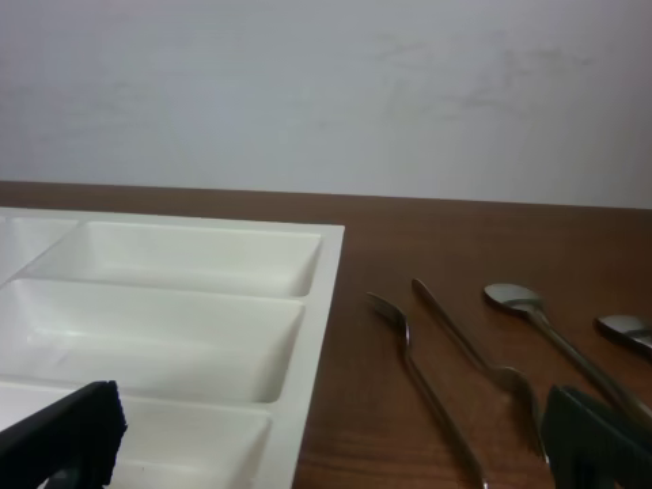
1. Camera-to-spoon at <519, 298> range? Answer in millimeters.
Roughly 404 mm.
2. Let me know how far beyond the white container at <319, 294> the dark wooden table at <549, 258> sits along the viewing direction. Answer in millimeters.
It's 143 mm deeper.
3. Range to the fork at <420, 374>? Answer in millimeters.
327 mm.
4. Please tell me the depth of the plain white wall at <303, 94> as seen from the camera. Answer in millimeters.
Depth: 556 mm.
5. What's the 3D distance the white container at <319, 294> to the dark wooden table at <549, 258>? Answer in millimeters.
Estimated: 285 mm.
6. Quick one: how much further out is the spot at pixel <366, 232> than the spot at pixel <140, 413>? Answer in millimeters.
by 277 mm
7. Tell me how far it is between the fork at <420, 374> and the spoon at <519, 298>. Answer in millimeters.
Roughly 140 mm.
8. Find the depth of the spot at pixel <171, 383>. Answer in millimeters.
That's 320 mm.
